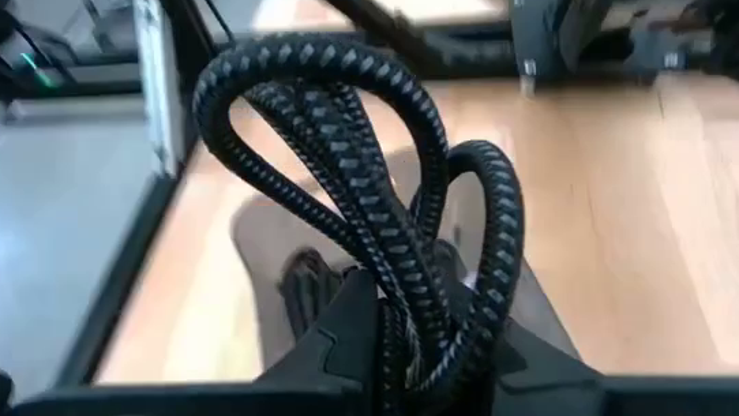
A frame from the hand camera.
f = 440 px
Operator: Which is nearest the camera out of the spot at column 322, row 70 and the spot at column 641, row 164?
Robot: The spot at column 322, row 70
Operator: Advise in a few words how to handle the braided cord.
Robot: Grip the bundled loops firmly together.
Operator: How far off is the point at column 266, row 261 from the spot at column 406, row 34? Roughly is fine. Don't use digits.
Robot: Twenty-three centimetres
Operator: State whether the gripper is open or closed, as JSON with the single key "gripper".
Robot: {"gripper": "closed"}
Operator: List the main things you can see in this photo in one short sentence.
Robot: A looped black and grey braided cord, dark gripper parts, a greyish flat object on a wooden surface, and dark frame bars in the blurry background.
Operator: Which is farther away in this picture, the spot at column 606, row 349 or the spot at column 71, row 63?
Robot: The spot at column 71, row 63
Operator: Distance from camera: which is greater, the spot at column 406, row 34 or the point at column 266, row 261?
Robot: The spot at column 406, row 34
